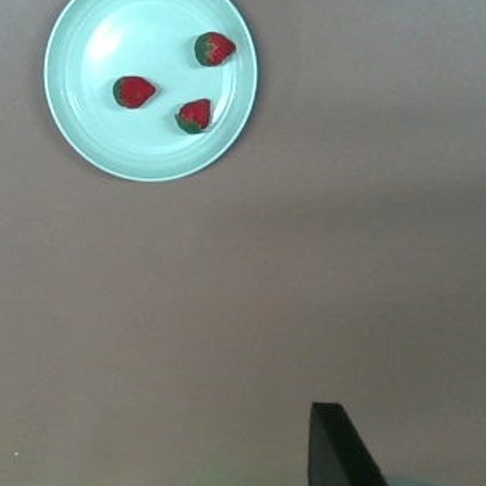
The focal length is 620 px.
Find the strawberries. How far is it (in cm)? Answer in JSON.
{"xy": [134, 91], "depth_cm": 57.3}
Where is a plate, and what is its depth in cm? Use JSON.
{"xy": [115, 13], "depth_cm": 58.0}
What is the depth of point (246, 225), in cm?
63.6
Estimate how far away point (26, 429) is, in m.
0.69
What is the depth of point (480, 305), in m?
0.66
